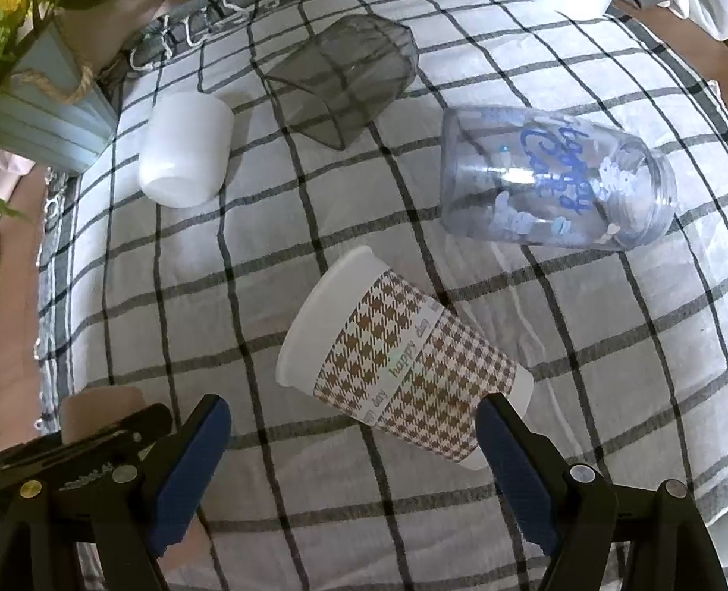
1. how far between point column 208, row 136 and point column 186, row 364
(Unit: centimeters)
15.1 centimeters
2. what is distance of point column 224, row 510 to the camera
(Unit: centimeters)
18.3 centimeters
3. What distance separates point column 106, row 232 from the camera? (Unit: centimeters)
26.6 centimeters
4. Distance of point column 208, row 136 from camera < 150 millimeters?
no
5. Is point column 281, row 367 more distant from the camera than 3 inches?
yes
